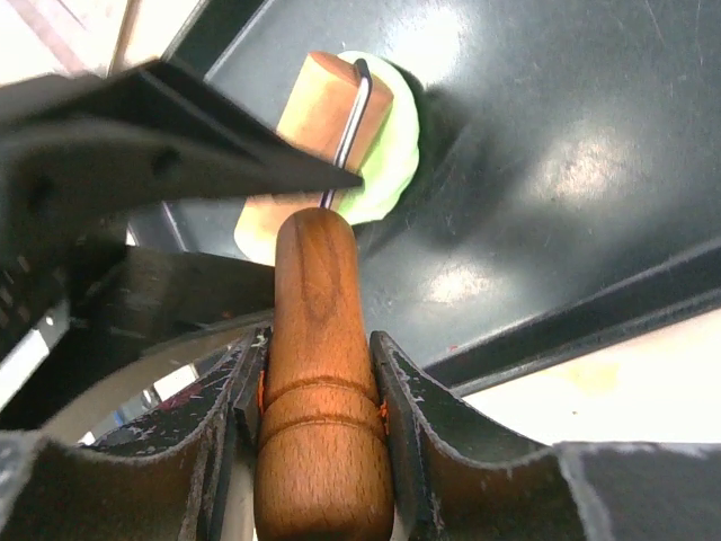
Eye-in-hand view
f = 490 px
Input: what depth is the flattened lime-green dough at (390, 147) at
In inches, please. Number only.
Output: 8.3
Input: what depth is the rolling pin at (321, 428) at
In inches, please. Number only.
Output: 3.9
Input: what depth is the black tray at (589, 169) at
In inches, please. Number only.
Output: 7.6
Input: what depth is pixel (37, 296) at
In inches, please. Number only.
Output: 4.8
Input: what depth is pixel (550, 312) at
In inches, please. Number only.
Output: 8.2
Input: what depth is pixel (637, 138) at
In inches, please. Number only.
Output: 7.2
